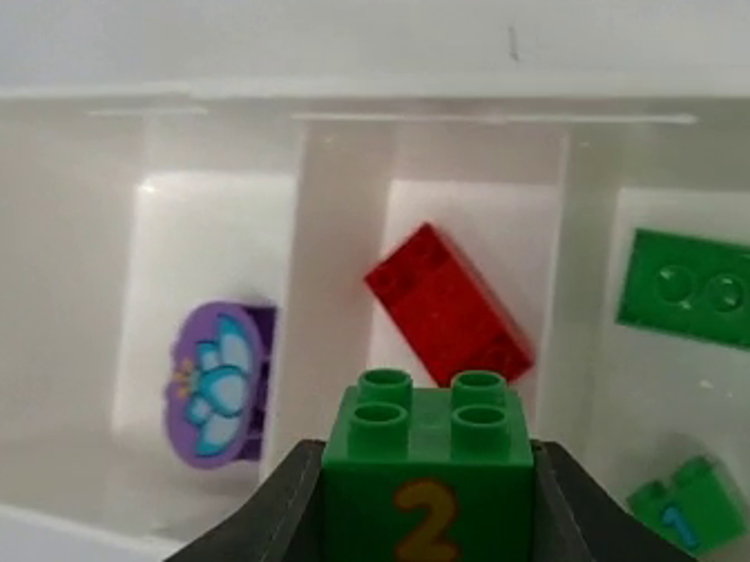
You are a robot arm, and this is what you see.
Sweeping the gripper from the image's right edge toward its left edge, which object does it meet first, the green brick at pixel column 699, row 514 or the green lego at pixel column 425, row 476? the green brick
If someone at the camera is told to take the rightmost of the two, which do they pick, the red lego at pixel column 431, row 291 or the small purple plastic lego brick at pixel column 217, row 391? the red lego
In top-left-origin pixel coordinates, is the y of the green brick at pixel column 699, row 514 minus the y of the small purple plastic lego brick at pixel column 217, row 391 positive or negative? positive
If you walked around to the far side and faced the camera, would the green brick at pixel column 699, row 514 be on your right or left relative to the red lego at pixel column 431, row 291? left
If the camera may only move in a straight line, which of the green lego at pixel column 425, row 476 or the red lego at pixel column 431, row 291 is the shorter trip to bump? the green lego
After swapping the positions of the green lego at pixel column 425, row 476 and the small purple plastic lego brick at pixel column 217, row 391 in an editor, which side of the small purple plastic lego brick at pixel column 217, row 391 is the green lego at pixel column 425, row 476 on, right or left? left
